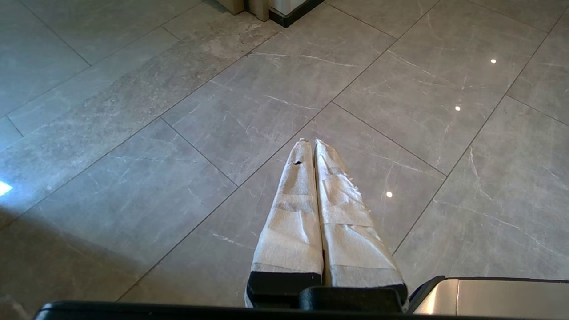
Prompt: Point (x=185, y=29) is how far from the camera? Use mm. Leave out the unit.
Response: 1153

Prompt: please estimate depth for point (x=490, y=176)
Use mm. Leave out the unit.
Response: 802

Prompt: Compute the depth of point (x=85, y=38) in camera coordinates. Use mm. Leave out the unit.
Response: 1136

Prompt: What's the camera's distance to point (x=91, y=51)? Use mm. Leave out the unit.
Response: 1095

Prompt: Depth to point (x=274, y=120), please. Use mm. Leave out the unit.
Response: 911

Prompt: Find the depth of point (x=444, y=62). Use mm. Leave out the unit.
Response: 1027

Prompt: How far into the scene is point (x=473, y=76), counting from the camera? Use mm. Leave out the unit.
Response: 993

